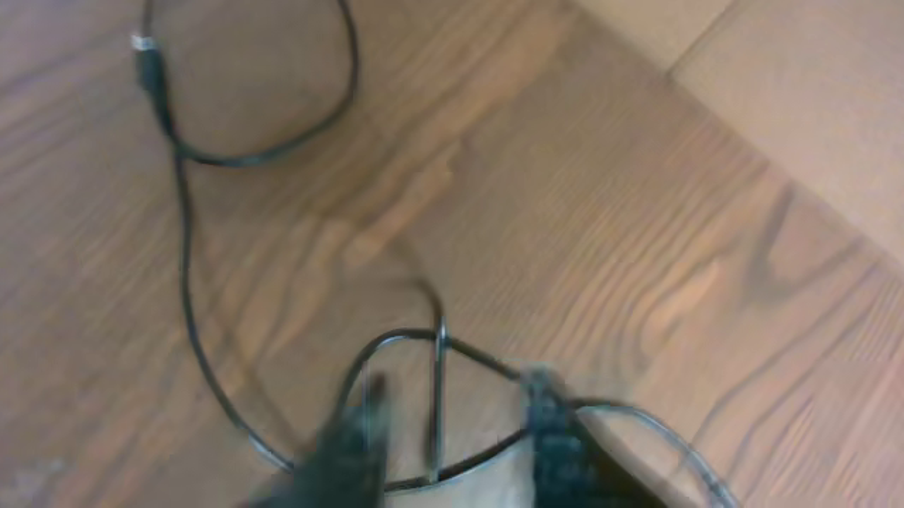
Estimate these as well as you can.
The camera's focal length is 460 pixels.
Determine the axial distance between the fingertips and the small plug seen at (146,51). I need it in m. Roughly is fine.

0.28

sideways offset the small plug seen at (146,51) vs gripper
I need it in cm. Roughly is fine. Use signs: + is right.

-22

